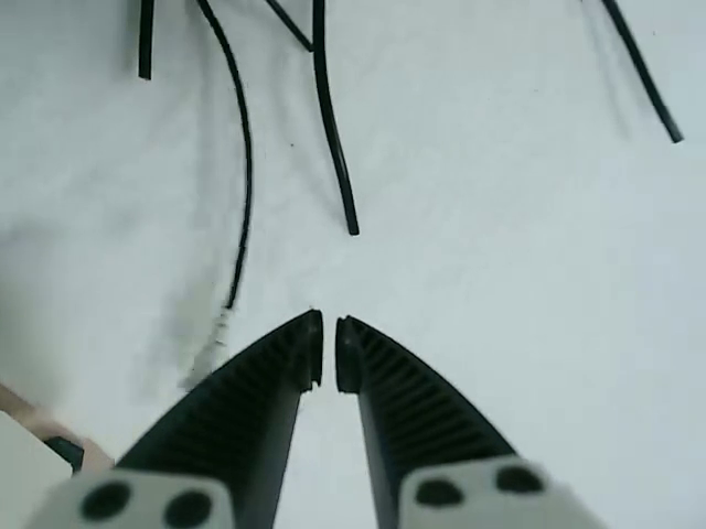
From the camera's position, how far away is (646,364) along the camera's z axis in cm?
32.9

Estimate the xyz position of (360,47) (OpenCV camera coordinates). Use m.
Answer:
(0.006, -0.092, 0.221)

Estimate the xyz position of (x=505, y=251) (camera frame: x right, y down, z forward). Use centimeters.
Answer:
(8.6, -0.3, 27.2)

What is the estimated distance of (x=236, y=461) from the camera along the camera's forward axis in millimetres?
83

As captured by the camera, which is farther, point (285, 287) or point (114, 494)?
point (285, 287)

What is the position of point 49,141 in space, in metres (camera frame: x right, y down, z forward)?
(-0.113, -0.044, 0.191)

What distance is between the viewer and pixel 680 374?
342 mm

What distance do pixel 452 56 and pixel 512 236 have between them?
0.098 metres

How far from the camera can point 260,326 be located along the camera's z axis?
237 mm

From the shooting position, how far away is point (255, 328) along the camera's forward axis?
236 millimetres

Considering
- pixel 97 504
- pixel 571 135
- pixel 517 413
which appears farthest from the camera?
pixel 517 413

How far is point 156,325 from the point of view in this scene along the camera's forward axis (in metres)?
0.221

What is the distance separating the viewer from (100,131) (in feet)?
0.644

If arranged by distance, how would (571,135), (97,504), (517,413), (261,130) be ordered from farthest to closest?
(517,413) > (571,135) > (261,130) > (97,504)

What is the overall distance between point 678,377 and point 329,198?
281 mm

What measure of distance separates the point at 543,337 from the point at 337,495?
147mm

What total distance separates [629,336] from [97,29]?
0.329 meters

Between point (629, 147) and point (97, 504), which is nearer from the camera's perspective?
point (97, 504)

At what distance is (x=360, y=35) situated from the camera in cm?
22.0

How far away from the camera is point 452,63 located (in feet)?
0.776

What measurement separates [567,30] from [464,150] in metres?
0.080

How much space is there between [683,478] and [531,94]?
0.318m
